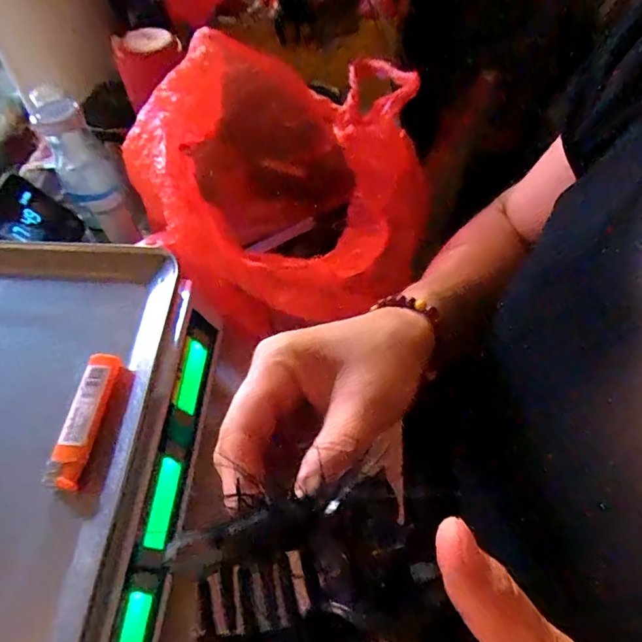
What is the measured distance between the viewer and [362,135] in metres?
0.379

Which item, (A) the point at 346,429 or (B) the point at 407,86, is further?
(B) the point at 407,86

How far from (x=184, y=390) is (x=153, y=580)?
12.3cm

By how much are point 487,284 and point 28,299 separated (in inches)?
12.68

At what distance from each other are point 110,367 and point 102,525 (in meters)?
0.094

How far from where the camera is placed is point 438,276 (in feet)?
1.087

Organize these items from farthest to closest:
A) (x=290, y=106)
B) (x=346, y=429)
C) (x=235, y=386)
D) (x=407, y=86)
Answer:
1. (x=290, y=106)
2. (x=235, y=386)
3. (x=407, y=86)
4. (x=346, y=429)

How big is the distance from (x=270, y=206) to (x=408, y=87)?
0.731 feet

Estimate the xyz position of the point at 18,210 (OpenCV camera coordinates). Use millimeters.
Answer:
(-322, -118, 510)

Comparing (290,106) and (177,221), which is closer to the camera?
(177,221)

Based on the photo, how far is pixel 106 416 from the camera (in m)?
0.287

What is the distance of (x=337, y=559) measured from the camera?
0.173 meters

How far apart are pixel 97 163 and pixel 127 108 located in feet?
0.491

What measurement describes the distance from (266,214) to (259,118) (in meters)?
0.106

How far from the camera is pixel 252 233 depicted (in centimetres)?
53.5

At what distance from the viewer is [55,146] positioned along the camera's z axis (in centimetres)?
43.1

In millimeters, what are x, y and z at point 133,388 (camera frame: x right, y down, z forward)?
(-118, 42, 300)

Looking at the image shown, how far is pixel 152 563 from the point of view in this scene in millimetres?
295

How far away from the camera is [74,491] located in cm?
27.0

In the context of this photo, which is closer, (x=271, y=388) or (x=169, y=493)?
(x=271, y=388)

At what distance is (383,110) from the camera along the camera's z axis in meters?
0.378

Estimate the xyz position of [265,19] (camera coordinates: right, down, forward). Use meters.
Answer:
(-0.060, -0.328, 0.520)

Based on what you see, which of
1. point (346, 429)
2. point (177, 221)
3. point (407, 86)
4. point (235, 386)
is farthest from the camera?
point (235, 386)
